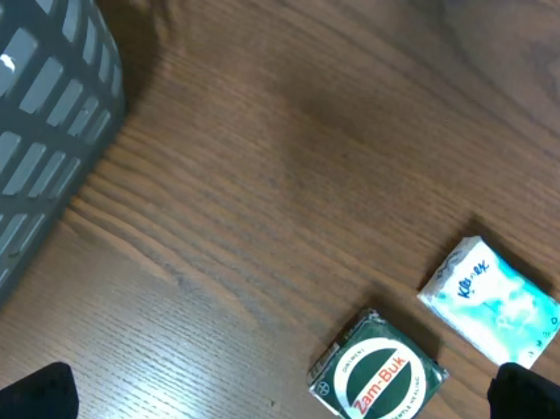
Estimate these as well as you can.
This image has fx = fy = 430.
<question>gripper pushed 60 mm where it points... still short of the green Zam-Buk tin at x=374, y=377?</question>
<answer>Yes.</answer>
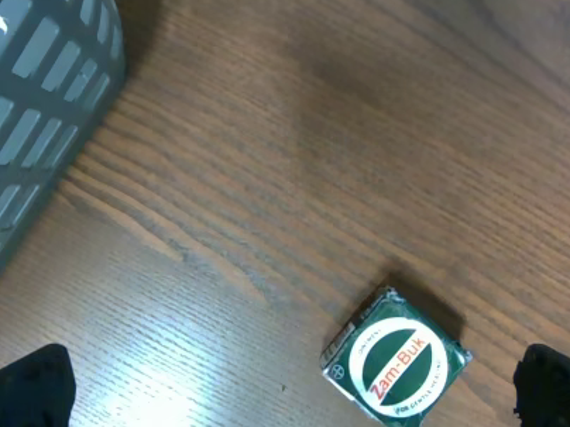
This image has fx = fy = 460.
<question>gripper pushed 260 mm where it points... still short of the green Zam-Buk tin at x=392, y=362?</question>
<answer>No.</answer>
